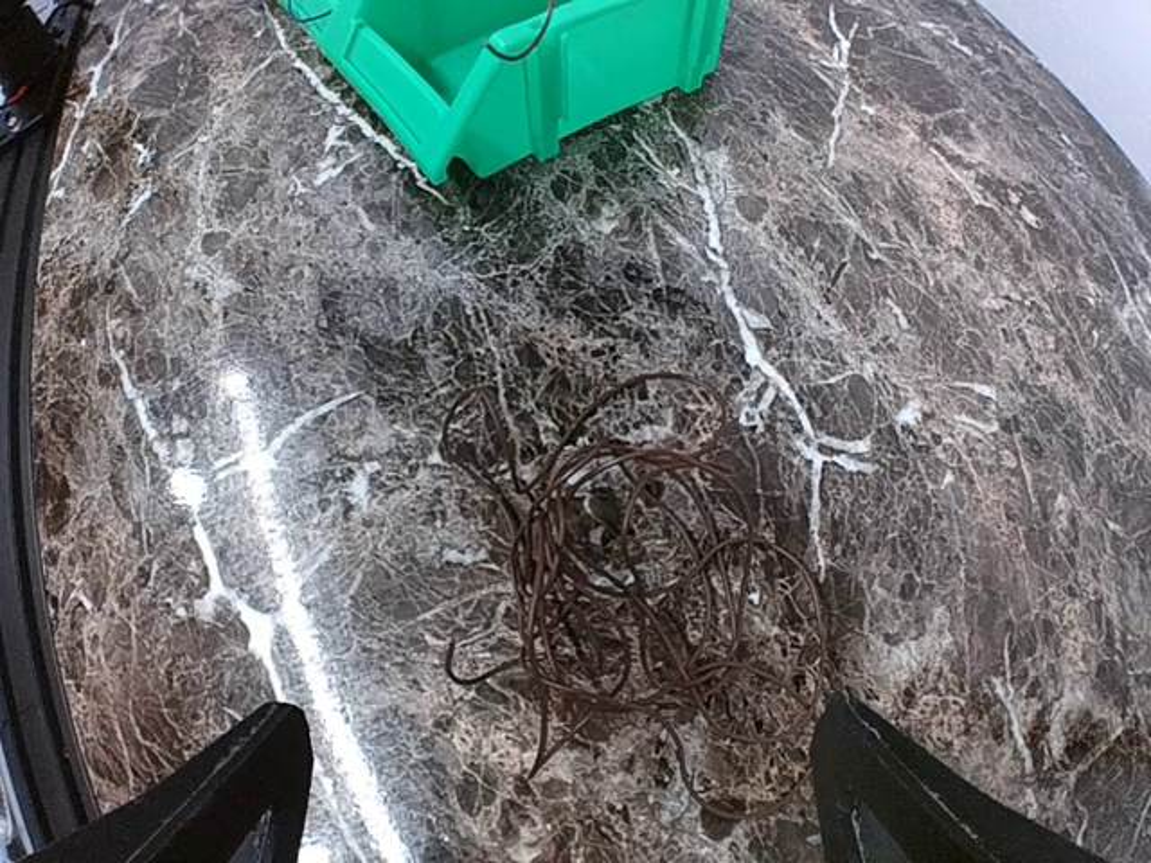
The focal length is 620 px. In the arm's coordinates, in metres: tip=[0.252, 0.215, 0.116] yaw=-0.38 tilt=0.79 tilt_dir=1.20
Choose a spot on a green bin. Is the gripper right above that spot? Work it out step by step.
Green bin: pixel (641, 40)
Going straight down, the gripper lands at: (563, 696)
Gap right in the picture ≈ 0.035 m
Gap up in the picture ≈ 0.256 m
Picture right, in the arm's axes = (cos(yaw), sin(yaw)) = (cos(-0.38), sin(-0.38)) = (0.929, -0.371)
Picture up, in the arm's axes = (-sin(yaw), cos(yaw)) = (0.371, 0.929)
Move = gap right * picture right + gap up * picture up = 0.035 * (0.929, -0.371) + 0.256 * (0.371, 0.929) = (0.127, 0.225) m
Goal = tip + move = (0.252, 0.215) + (0.127, 0.225) = (0.379, 0.440) m
Distance to move = sqrt(0.127^2 + 0.225^2) = 0.258 m
Lined up (within 0.02 m)? 0.258 >= 0.02, so no
